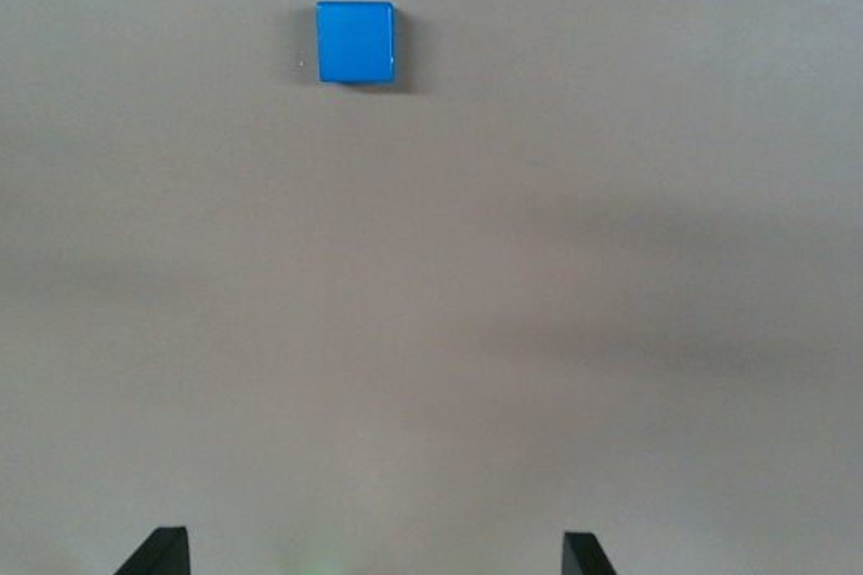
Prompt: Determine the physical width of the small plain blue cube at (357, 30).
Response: about 49 mm

